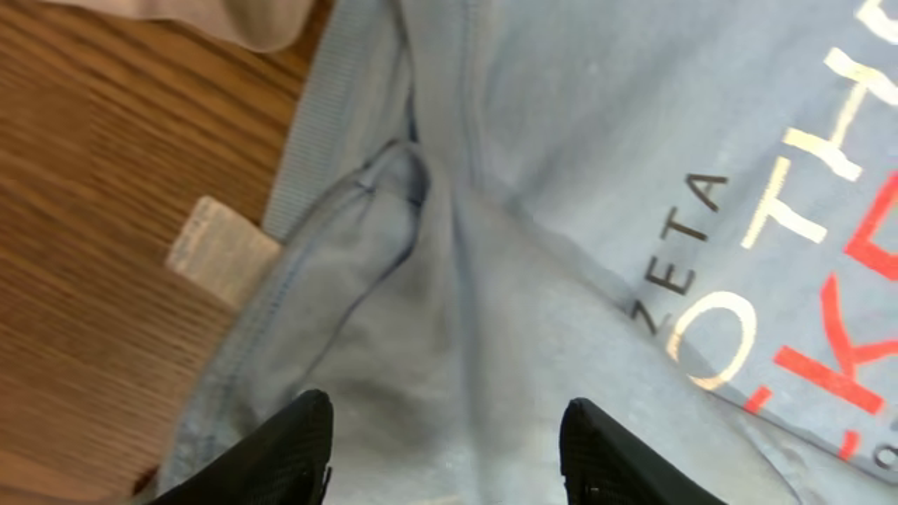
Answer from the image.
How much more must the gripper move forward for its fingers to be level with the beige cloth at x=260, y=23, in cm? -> approx. 5.6 cm
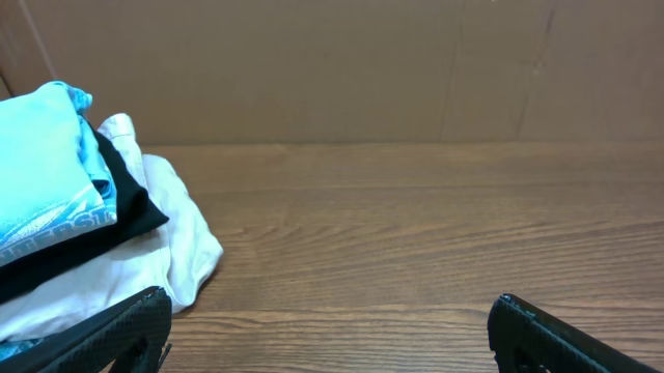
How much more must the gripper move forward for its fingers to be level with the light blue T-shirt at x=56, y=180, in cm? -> approx. 13.6 cm
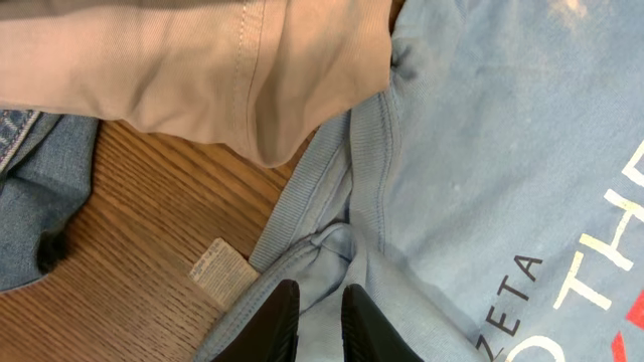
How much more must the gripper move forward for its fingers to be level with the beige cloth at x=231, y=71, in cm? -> approx. 6.3 cm
